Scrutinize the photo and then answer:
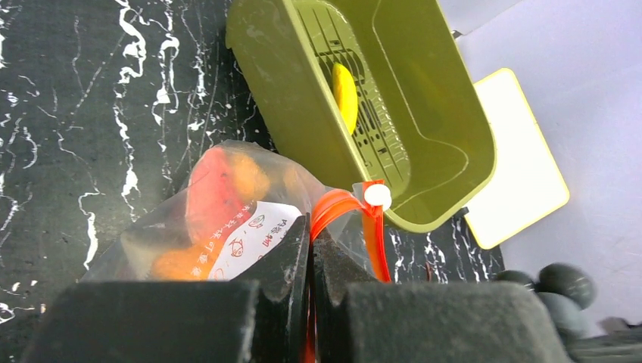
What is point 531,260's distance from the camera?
2.350 feet

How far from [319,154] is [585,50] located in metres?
0.644

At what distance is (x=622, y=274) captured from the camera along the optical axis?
593 millimetres

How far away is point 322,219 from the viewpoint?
0.425 ft

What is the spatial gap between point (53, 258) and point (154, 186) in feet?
0.360

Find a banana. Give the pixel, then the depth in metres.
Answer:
[346,94], 0.472 metres

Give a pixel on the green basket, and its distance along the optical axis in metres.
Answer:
(431, 113), 0.519 metres

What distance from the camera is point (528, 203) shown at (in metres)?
0.636

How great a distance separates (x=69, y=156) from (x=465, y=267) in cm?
65.2

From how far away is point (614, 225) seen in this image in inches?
23.69

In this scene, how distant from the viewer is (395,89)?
0.549 metres

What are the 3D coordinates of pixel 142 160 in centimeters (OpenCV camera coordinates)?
(-18.8, -2.6, 35.6)

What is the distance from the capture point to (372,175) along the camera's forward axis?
1.705 ft

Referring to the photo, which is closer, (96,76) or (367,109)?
(96,76)

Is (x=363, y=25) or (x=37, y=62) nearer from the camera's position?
(x=37, y=62)

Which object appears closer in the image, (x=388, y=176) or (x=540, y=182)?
(x=388, y=176)

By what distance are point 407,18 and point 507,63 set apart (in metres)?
0.411

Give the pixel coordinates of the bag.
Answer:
(174, 227)

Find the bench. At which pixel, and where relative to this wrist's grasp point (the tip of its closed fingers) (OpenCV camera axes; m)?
(76, 113), offset (-0.242, -0.091, 0.180)

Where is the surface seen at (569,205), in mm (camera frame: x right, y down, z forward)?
(518, 42, 657)

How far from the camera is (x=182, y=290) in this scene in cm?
3.4
